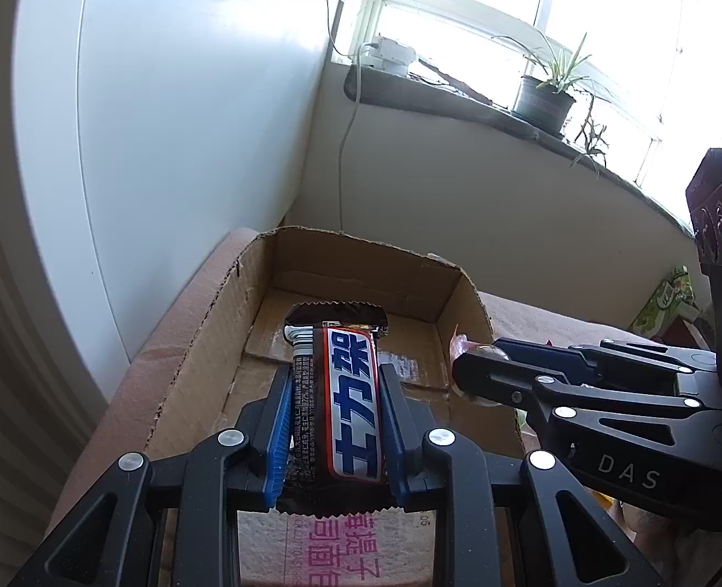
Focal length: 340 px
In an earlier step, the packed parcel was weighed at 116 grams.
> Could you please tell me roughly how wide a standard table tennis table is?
A standard table tennis table is about 1.525 metres wide.
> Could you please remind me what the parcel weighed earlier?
116 grams.
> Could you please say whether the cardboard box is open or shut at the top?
The cardboard box is open at the top.
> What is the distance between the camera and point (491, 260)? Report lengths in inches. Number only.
31.6
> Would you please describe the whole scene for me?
A black gripper holds a dark-wrapped snack with Chinese lettering above a cardboard box resting on pinkish fabric. A second black gripper reaches in from the right. Behind them are a pale wall and a bright window with a potted plant on its sill.
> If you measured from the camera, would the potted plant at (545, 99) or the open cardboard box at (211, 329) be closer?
open cardboard box
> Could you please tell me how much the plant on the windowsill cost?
Sorry, the photo can't tell me.
